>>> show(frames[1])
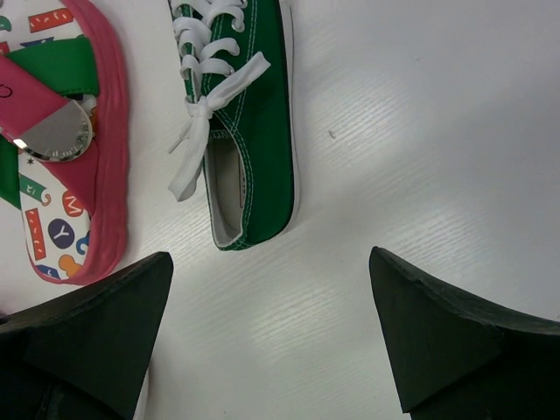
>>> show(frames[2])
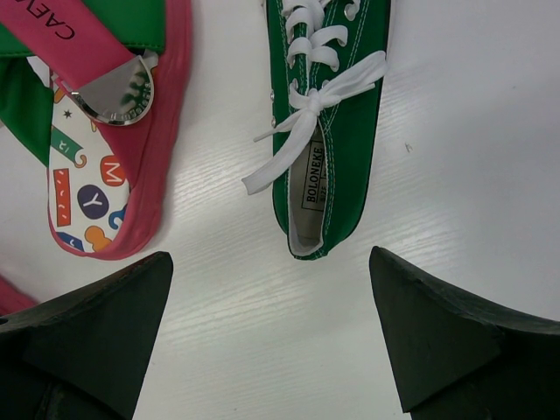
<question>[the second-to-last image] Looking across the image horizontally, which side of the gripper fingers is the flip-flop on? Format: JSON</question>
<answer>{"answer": "left"}</answer>
